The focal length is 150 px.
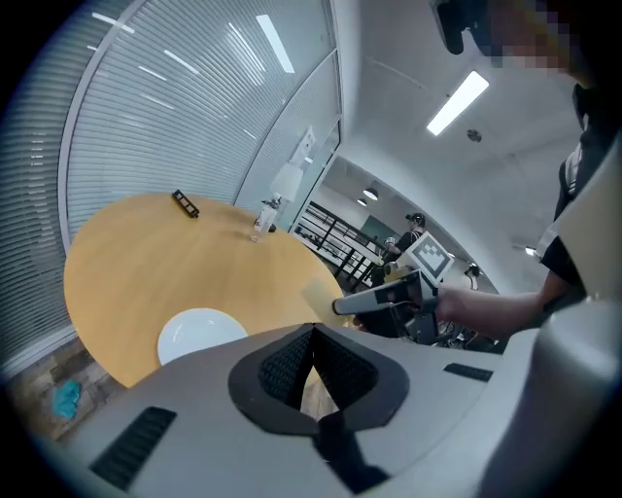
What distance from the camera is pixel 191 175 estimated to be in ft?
2.008

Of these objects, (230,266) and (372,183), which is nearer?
(230,266)

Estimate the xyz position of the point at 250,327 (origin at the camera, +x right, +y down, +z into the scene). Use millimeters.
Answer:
(-128, 160, 271)

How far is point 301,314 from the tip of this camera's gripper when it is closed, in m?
0.305

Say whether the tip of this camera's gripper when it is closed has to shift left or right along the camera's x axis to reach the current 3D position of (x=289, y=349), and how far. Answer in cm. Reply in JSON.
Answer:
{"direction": "left", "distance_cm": 2.1}

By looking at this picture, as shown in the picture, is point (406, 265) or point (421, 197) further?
point (421, 197)

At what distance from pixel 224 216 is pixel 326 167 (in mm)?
2600

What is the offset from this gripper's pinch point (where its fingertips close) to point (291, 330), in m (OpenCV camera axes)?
(-0.023, 0.003, -0.014)

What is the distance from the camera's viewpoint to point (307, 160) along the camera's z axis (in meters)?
1.805

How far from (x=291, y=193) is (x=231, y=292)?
1.928ft

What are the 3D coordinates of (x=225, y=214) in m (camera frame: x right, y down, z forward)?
(-0.447, -0.186, 0.690)

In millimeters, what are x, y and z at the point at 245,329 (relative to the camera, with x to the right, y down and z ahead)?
(-134, 160, 260)

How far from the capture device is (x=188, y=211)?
49.1 centimetres

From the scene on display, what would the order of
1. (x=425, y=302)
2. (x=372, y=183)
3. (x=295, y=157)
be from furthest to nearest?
(x=372, y=183) > (x=295, y=157) > (x=425, y=302)

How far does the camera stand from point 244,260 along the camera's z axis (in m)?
0.462

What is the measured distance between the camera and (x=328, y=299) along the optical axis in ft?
0.694

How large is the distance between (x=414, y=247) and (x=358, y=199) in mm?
4260

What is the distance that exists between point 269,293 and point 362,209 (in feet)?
13.856

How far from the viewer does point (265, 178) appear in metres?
1.261

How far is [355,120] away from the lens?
218.9 centimetres

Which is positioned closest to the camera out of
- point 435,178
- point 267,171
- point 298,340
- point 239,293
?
point 298,340

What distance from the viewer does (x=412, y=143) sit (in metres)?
2.328

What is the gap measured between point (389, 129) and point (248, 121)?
311.5 cm

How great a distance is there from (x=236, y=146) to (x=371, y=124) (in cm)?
308.3

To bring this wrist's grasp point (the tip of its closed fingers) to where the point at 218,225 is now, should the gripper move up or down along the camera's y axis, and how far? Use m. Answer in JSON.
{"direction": "up", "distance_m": 0.159}

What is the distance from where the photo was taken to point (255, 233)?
1.994 ft

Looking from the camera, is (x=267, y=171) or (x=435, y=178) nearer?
(x=267, y=171)
